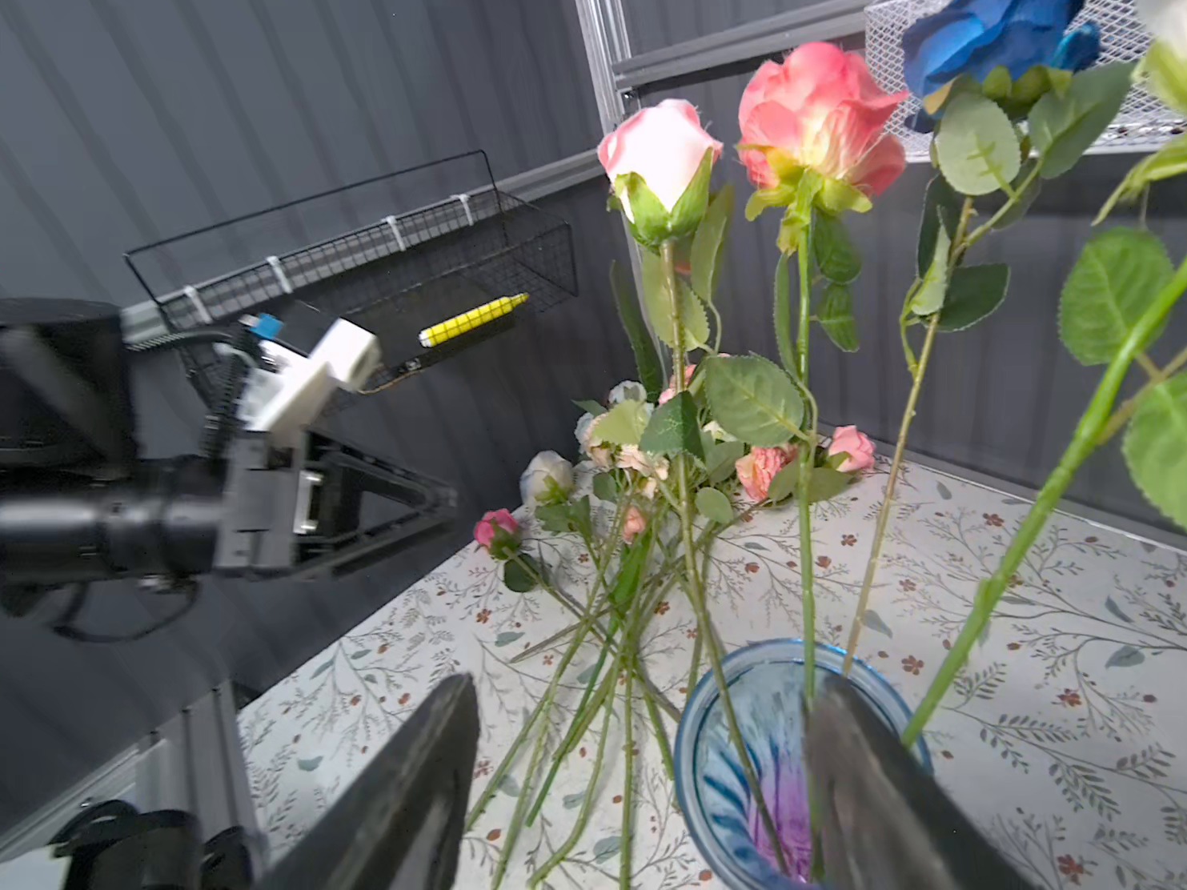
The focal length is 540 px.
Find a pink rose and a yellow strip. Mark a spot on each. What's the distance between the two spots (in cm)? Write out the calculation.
Pink rose: at (813, 111), depth ≈ 23.6 cm
Yellow strip: at (504, 304), depth ≈ 57.6 cm
Offset in the image plane ≈ 22.4 cm
Depth offset = 57.6 - 23.6 = 34.0 cm
Distance = sqrt(offset in the image plane^2 + depth offset^2) = sqrt(22.4^2 + 34.0^2) = 40.7 cm
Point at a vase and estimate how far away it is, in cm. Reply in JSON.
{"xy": [765, 667], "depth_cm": 25.6}
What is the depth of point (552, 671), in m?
0.533
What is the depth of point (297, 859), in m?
0.058
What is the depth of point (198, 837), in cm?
35.9
